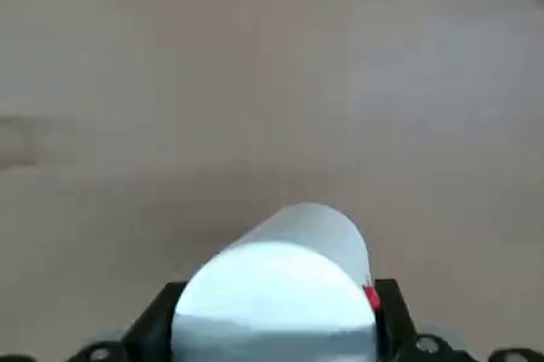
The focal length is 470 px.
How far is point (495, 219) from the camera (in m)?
0.483
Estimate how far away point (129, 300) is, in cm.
50.0
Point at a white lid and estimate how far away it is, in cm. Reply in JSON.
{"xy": [275, 324], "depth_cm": 12.2}
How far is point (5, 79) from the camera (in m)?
0.497
